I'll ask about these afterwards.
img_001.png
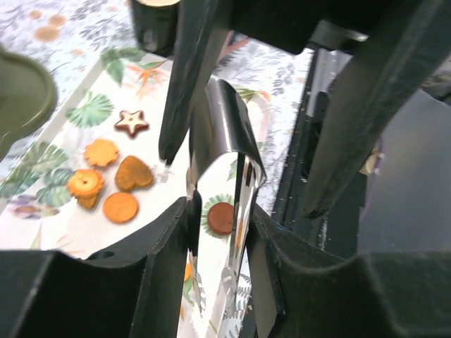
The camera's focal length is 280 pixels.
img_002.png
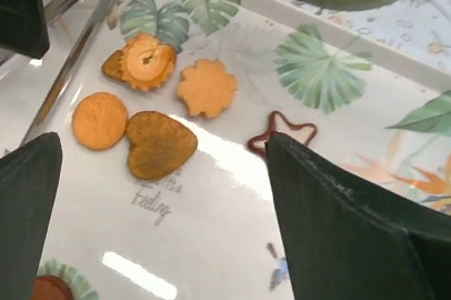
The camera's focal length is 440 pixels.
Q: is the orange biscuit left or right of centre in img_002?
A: Left
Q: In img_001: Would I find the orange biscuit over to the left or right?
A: Left
